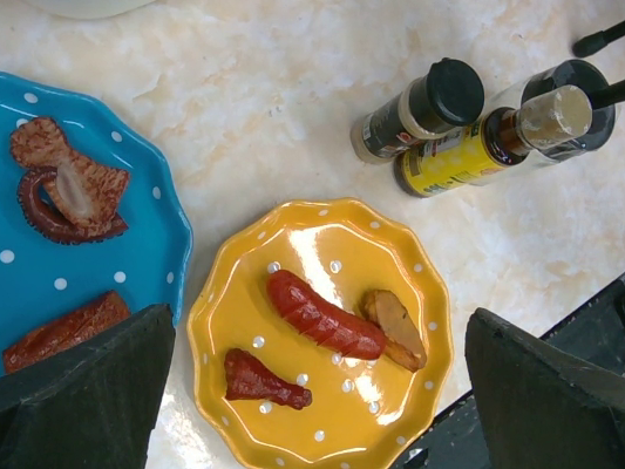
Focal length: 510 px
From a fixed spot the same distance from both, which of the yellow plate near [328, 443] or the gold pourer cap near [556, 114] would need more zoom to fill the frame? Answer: the gold pourer cap
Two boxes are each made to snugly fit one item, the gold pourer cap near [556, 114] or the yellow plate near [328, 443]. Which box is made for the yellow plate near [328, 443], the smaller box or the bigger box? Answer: the bigger box
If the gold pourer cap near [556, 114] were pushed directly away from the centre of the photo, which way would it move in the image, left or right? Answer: right
